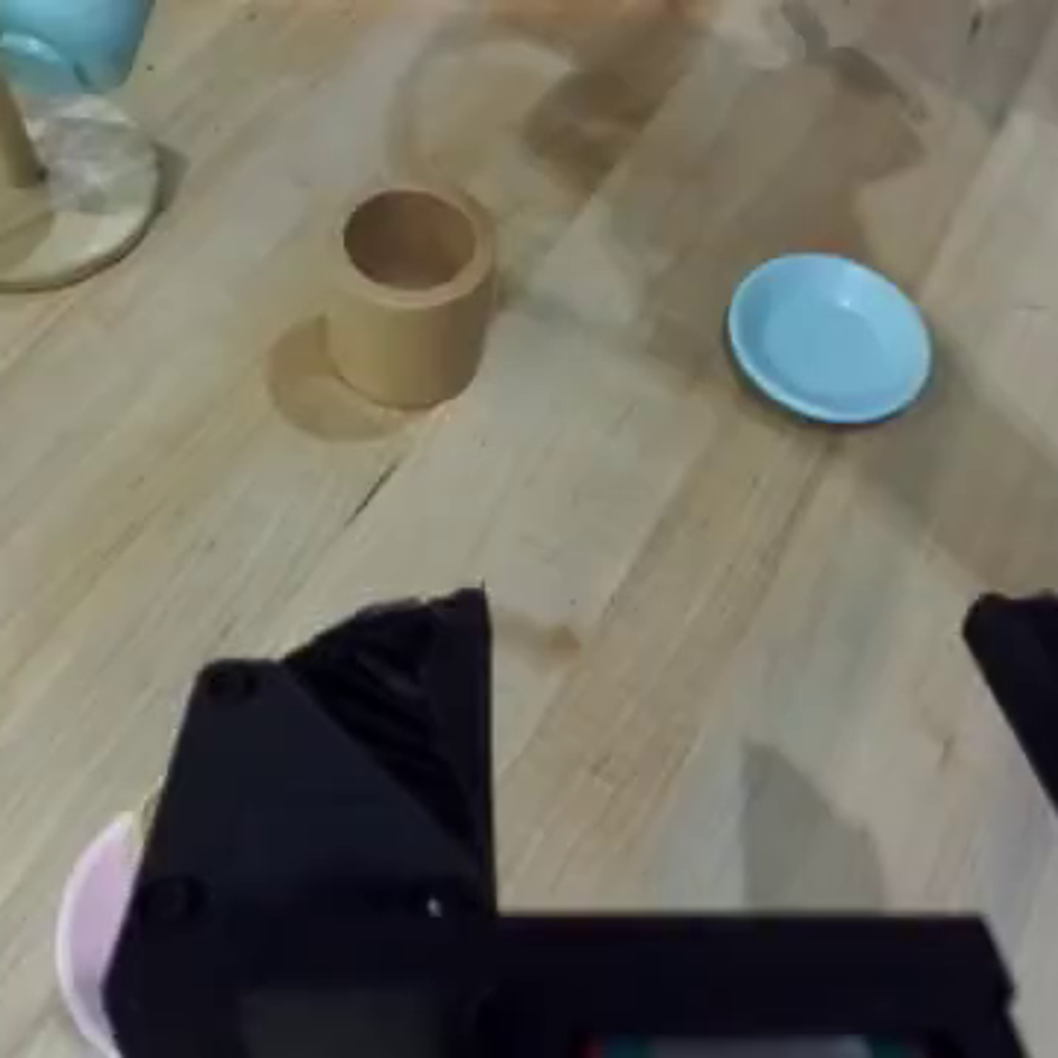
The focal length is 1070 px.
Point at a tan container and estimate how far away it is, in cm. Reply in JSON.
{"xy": [415, 263], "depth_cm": 38.8}
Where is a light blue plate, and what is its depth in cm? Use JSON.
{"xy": [827, 333], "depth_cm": 42.1}
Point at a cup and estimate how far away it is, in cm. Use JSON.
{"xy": [69, 42], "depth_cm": 32.8}
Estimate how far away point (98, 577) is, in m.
0.35
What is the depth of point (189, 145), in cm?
44.0
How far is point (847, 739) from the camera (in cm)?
35.0
